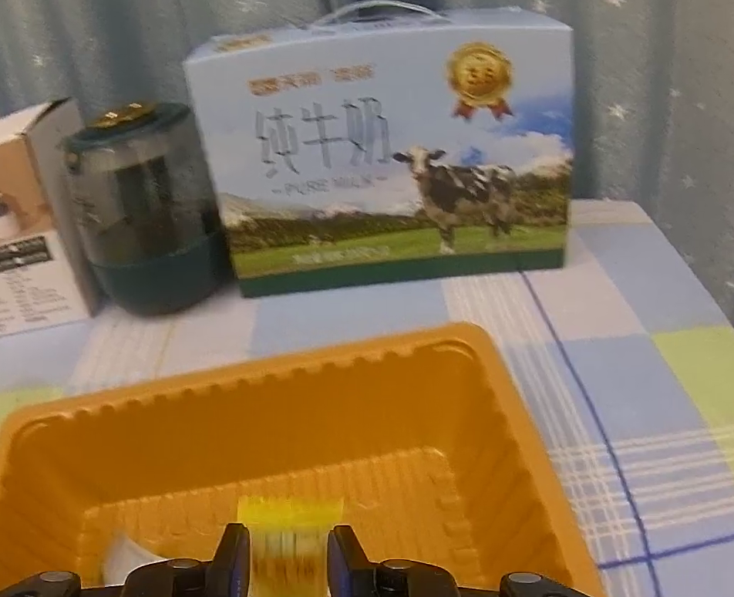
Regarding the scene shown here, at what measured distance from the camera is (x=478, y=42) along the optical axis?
37.0 cm

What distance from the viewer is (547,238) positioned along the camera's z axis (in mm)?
454

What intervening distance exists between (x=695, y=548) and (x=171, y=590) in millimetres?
282

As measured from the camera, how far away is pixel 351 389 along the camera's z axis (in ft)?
0.964

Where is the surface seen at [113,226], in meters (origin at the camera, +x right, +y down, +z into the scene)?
(-0.187, -0.060, 0.405)

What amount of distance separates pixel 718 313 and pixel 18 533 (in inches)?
19.94

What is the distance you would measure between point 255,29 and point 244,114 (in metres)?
0.148

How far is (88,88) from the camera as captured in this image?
1.886ft

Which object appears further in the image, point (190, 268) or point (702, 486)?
point (190, 268)

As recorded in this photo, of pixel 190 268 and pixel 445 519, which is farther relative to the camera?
pixel 190 268

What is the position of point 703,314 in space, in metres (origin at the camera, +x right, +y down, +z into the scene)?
(0.271, 0.001, 0.408)

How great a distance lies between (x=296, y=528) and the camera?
0.127m

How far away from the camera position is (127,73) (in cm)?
60.1

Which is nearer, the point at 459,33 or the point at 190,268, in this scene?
the point at 459,33

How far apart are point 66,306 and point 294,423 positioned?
0.284m

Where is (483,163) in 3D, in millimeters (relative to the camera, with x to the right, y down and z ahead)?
(87, -101, 418)

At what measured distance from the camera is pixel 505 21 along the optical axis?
15.20 inches

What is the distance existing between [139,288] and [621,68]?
53.3 cm

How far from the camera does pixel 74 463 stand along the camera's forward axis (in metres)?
0.284

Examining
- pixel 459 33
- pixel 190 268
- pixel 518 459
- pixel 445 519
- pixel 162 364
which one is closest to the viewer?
pixel 518 459

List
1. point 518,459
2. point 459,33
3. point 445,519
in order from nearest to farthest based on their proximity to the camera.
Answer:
point 518,459, point 445,519, point 459,33

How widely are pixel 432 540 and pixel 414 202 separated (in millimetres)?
251

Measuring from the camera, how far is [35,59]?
53.1 cm
